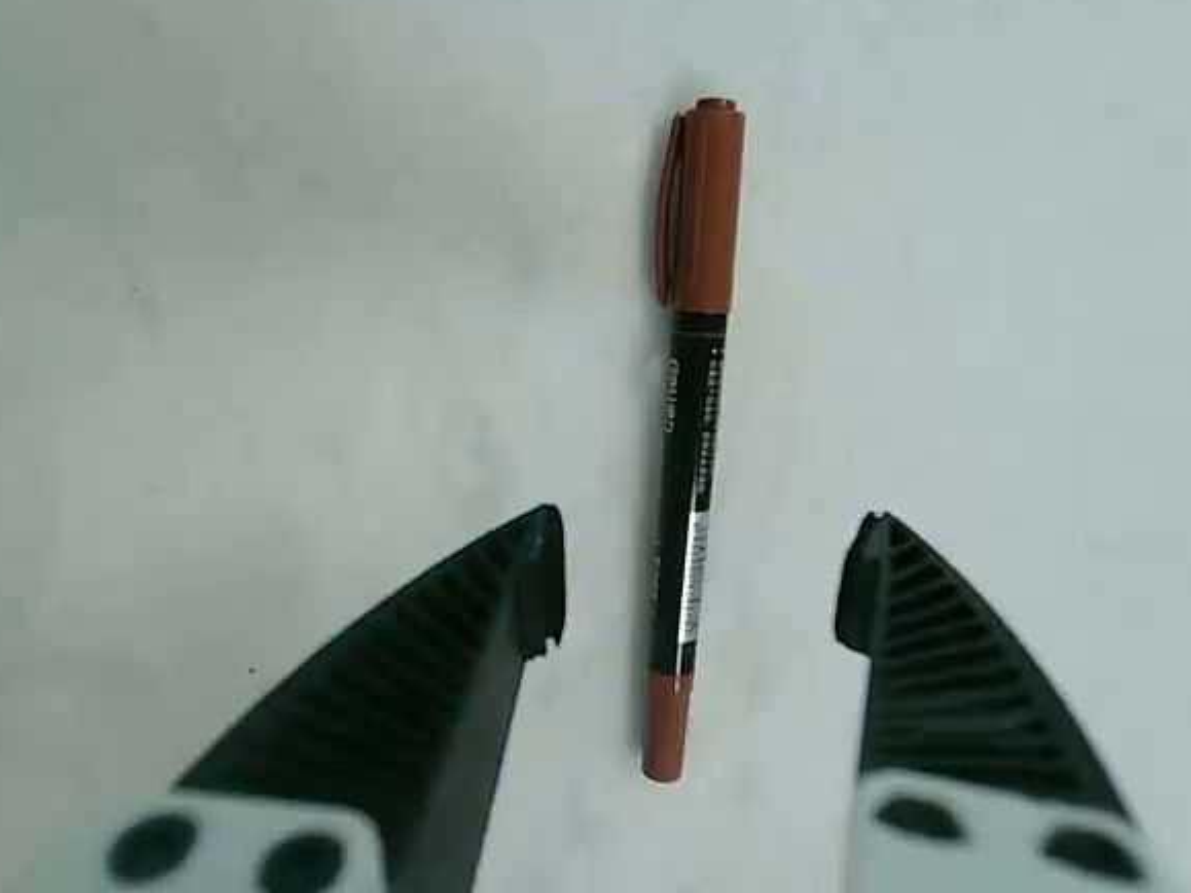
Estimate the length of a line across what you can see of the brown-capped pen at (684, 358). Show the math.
True size ≈ 15.0 cm
Opposite edges: (651, 778), (706, 97)
Size in pixels = √((706 − 651)² + (778 − 97)²) = 683 px
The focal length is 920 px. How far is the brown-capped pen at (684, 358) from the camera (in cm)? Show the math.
Depth = focal length × true size ÷ size in pixels = 920 × 15.0 ÷ 683 = 20.2 cm
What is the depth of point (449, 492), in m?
0.20
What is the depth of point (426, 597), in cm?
11.0
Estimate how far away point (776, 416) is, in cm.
20.6
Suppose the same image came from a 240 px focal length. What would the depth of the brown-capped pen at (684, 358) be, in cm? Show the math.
Depth = focal length × true size ÷ size in pixels = 240 × 15.0 ÷ 683 = 5.3 cm
